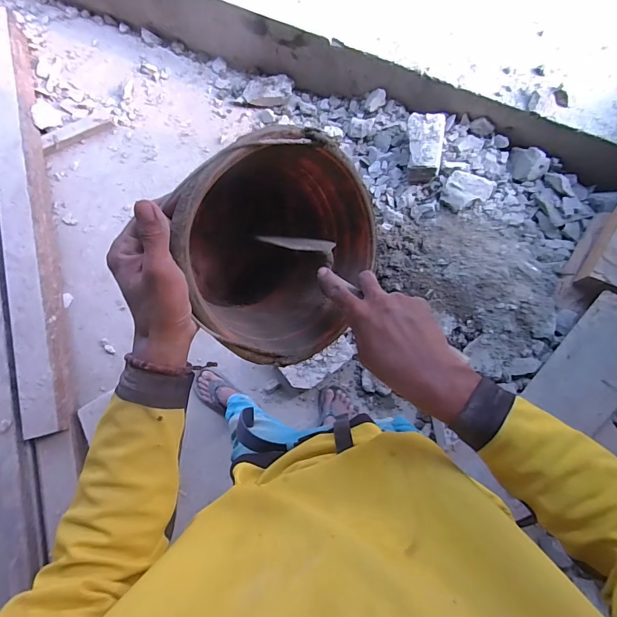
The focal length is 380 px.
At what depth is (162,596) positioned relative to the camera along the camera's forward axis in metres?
0.279

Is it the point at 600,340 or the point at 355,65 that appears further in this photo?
the point at 355,65

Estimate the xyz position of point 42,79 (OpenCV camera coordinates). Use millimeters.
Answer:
(-1152, -990, 1645)

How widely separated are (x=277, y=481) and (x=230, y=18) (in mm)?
1638

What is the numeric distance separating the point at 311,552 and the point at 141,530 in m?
0.153

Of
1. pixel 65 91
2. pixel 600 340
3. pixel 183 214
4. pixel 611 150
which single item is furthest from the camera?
pixel 65 91

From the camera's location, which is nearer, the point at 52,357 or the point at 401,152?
the point at 52,357

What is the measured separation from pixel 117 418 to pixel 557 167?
1.582 meters

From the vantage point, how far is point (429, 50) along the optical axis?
4.244ft

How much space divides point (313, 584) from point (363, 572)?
0.036 meters

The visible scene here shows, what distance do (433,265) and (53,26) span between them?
6.523 feet

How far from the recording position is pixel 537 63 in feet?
4.182

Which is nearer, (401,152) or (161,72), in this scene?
(401,152)

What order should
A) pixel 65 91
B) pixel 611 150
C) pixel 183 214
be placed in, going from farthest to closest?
1. pixel 65 91
2. pixel 611 150
3. pixel 183 214

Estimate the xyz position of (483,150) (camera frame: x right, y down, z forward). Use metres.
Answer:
(0.628, -0.567, 1.366)

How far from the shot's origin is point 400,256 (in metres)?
1.330

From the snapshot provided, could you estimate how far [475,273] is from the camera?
4.016 feet

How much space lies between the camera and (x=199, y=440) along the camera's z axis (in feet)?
4.345

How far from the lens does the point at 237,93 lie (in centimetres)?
157.5

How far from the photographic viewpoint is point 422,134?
4.281 ft

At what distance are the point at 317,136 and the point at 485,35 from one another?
1.339 meters

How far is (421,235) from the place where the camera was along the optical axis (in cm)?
135.3

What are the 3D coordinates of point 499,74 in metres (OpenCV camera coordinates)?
(0.644, -0.790, 1.284)
